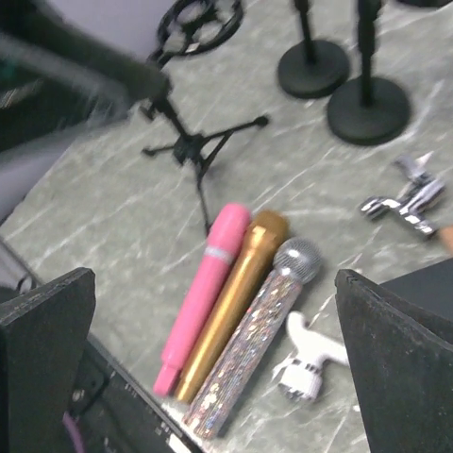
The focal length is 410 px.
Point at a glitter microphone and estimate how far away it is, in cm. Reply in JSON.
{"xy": [296, 260], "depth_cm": 44.0}
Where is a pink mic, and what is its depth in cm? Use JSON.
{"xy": [227, 231], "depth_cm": 48.6}
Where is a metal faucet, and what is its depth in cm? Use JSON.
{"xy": [419, 197], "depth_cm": 45.1}
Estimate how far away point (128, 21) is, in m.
0.72
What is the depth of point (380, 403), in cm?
10.3
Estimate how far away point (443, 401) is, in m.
0.07
